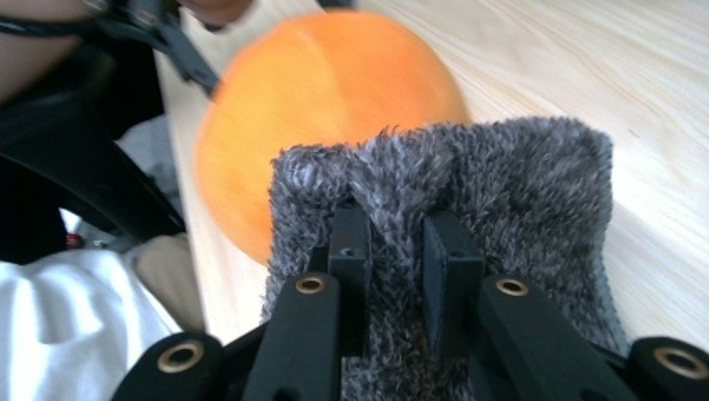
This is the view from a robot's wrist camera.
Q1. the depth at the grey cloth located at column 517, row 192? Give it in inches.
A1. 4 in

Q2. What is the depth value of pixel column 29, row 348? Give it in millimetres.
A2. 238 mm

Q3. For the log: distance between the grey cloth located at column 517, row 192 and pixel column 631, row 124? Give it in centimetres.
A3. 13 cm

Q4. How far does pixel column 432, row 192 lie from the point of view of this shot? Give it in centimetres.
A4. 9 cm

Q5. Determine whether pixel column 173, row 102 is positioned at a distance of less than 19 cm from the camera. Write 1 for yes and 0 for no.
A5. 0

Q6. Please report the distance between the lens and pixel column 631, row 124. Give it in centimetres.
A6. 18 cm

